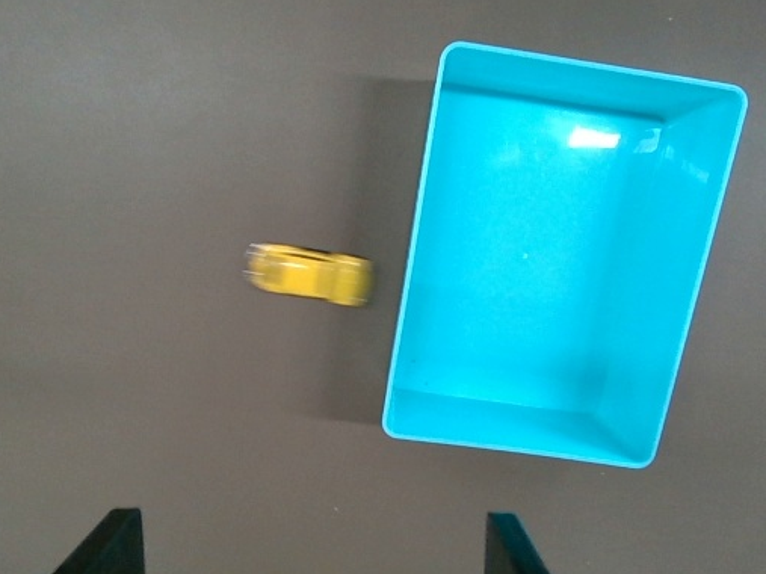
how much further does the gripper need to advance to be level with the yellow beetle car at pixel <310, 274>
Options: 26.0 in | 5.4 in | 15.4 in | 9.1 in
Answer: 15.4 in
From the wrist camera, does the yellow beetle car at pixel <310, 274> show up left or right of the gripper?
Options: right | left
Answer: left
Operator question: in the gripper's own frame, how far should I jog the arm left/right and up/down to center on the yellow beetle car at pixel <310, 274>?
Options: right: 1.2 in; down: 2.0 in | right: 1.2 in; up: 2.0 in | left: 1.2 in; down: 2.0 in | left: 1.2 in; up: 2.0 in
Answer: left: 1.2 in; up: 2.0 in
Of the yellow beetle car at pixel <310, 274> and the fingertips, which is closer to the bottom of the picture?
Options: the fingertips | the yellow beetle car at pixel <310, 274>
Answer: the fingertips
